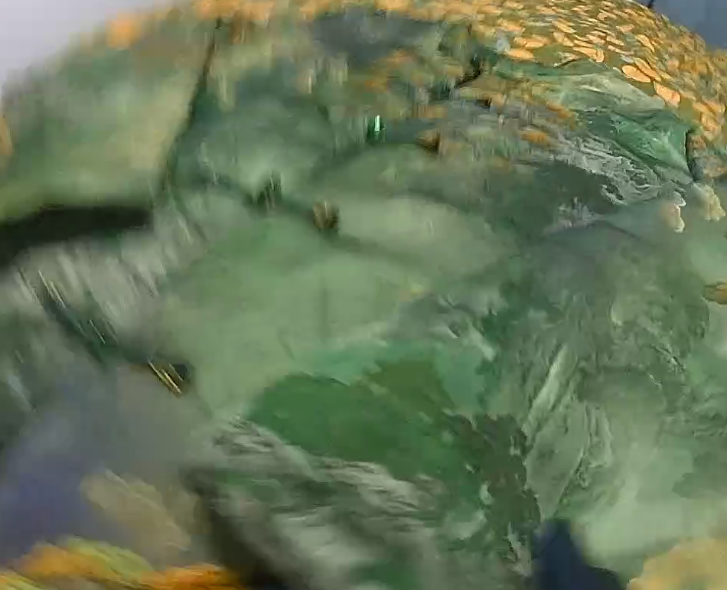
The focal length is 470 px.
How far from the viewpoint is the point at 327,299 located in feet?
0.500

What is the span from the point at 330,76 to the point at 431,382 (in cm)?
27.3

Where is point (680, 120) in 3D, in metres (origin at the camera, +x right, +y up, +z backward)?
(0.259, 0.170, -0.321)

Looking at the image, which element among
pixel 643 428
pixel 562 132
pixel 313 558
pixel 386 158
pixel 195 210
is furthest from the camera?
pixel 562 132

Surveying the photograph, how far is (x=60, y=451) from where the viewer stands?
10.9 centimetres

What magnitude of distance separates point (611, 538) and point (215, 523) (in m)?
0.093

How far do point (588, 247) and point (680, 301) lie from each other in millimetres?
39

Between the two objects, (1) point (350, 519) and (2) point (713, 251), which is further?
(2) point (713, 251)

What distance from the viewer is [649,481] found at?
9.0 cm

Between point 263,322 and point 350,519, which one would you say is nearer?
point 350,519

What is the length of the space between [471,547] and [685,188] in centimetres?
22.6

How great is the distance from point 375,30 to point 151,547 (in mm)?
424

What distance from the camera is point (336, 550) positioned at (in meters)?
0.080

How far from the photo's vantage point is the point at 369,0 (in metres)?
0.616

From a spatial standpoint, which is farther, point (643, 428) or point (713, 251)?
point (713, 251)

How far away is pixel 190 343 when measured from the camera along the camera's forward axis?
0.451 feet

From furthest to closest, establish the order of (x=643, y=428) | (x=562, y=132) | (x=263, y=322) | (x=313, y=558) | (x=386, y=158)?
(x=562, y=132)
(x=386, y=158)
(x=263, y=322)
(x=643, y=428)
(x=313, y=558)

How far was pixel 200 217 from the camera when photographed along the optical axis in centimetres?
18.6

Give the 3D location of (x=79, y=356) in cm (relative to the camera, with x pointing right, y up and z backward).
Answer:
(-9.4, -1.4, -13.4)

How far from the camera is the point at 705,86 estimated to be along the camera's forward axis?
61.1 cm

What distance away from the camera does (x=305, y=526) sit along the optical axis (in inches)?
3.28

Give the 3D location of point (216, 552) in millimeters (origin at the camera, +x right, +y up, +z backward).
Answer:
(-37, -58, -96)

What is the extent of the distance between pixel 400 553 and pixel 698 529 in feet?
0.238
